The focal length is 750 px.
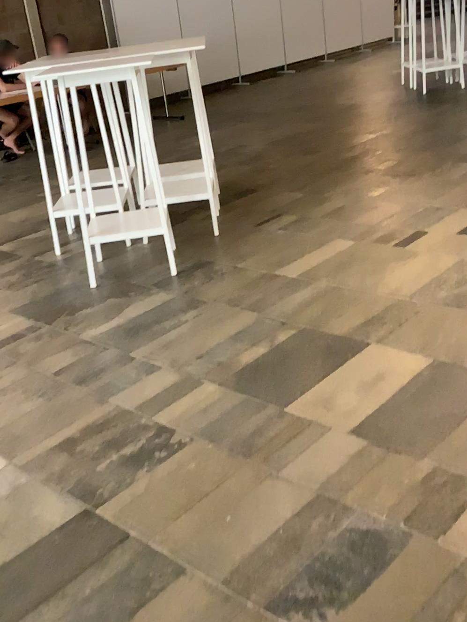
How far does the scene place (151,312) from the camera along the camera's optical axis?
12.4ft

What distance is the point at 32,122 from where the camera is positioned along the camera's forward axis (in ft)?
14.8

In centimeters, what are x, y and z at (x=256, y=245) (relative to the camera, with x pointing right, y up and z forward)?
(14, 39, 447)

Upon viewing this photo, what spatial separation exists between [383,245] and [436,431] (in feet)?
6.05

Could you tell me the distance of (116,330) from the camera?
3635 millimetres

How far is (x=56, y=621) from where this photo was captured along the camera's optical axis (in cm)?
198

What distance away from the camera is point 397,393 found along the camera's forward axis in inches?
110

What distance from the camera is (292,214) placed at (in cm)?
492

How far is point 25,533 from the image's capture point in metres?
2.32

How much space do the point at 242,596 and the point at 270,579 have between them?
92 millimetres

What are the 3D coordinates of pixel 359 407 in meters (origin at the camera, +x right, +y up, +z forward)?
(0.45, -0.35, 2.74)

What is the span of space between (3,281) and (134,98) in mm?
1387

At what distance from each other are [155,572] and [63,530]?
369mm

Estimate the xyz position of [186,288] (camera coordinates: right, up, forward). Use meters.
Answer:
(-0.25, 0.12, 4.01)

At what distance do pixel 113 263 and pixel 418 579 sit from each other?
2954mm

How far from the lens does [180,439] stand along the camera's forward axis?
2.70m

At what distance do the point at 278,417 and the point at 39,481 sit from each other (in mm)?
855

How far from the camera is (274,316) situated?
3.56 meters
